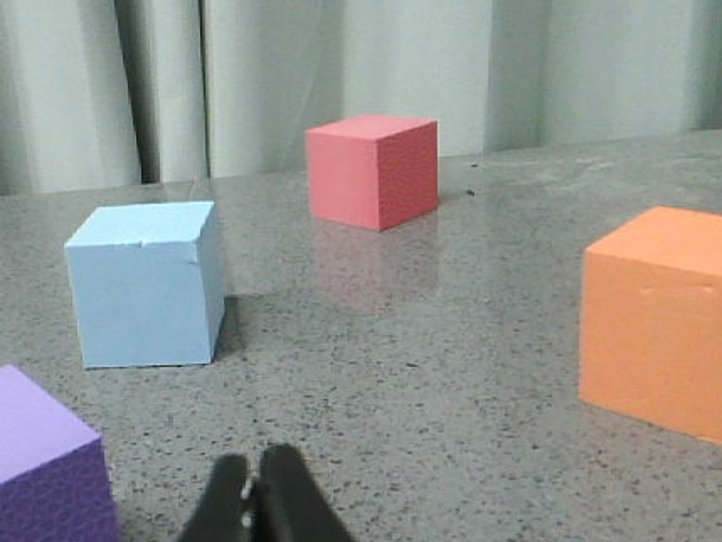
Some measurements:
**Question:** With one ping from a sonar on the camera, would it pick up the echo off the red textured cube located at (374, 164) before the one off the orange cube located at (687, 290)?
**Answer:** no

**Question:** Suppose I flip the picture like a mirror. Where does the orange cube located at (687, 290) land relative to the red textured cube located at (374, 164): left or right?
**Answer:** left

**Question:** A guess about which side of the orange cube located at (687, 290) the red textured cube located at (374, 164) is on turned out correct. Which side was guessed, left or right?
**Answer:** left

**Question:** Suppose a depth sensor read the red textured cube located at (374, 164) as exactly as far away as the orange cube located at (687, 290), and the reading for the orange cube located at (687, 290) was accurate. Was the reading for the red textured cube located at (374, 164) too low or too high?
**Answer:** too low

**Question:** If pixel rows were numbered from the bottom of the photo upward, which of the red textured cube located at (374, 164) or the orange cube located at (687, 290) would sit on a lower-numbered row?
**Answer:** the orange cube

